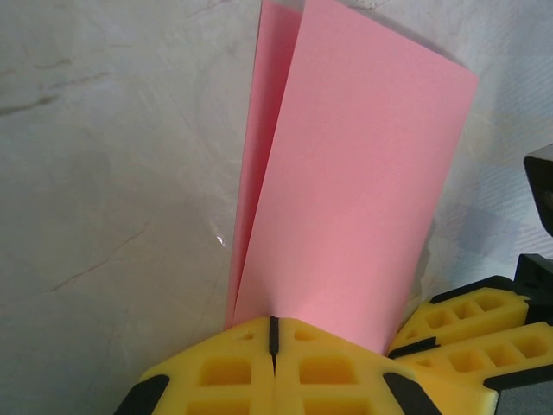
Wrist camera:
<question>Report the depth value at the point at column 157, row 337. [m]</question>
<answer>about 0.071 m</answer>
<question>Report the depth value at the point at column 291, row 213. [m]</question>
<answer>about 0.085 m</answer>
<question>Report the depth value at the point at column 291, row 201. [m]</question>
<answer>about 0.084 m</answer>
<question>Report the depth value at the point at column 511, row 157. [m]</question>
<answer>about 0.188 m</answer>
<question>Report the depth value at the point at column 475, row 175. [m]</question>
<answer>about 0.160 m</answer>
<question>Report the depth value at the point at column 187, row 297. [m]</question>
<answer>about 0.073 m</answer>
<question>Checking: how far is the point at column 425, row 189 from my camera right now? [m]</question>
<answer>about 0.130 m</answer>
